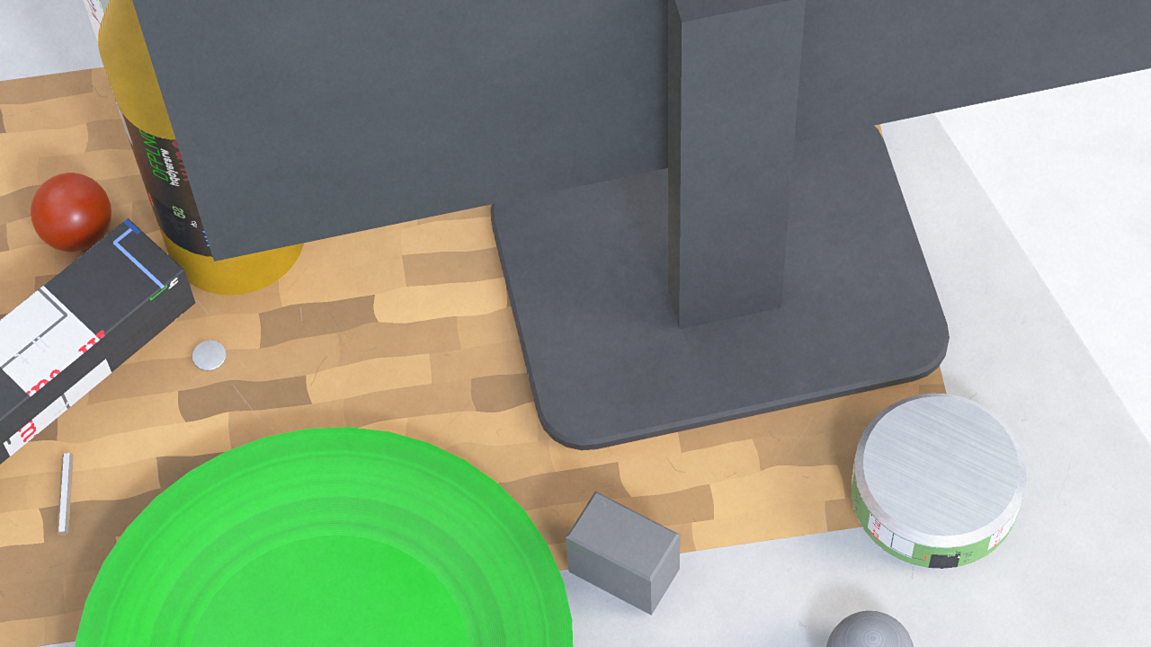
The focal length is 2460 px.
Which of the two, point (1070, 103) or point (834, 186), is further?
point (1070, 103)

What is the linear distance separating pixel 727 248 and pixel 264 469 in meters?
0.260

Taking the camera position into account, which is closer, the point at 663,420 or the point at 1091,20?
the point at 1091,20

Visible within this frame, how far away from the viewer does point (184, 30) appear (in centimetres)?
103.0

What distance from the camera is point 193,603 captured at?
122.9 cm

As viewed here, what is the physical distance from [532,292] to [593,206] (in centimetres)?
6.2

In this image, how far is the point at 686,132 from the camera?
3.714 feet

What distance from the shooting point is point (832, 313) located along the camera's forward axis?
1.294 meters

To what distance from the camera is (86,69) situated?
1399mm

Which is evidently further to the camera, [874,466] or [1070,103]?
[1070,103]

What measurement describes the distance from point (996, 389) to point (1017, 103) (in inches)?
39.18

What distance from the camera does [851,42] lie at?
114.6 centimetres

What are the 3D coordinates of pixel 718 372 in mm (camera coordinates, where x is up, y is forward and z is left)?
(-25, 1279, -74)

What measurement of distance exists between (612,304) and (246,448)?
0.207m

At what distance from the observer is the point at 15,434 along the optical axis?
1269 millimetres

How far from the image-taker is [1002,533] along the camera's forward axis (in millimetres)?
1218

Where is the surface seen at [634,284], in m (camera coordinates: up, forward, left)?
(0.021, 1.307, -0.031)

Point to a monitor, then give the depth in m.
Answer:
(611, 105), 1.147 m
